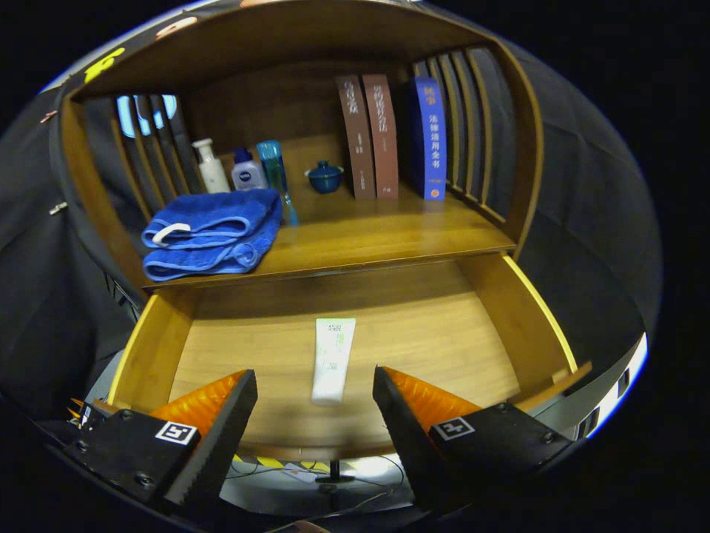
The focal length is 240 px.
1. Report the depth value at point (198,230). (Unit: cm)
Point (198,230) sits 25.7 cm from the camera.
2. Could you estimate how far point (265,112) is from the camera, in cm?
From where the picture was taken, point (265,112) is about 39.6 cm away.
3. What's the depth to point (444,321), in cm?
Point (444,321) appears at a camera distance of 33.1 cm.
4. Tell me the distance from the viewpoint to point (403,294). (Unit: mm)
Measured from the camera, point (403,294) is 378 mm away.
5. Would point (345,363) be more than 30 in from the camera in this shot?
no
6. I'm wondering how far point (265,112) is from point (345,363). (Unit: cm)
The actual distance between point (345,363) and point (265,112) is close to 56.6 cm.
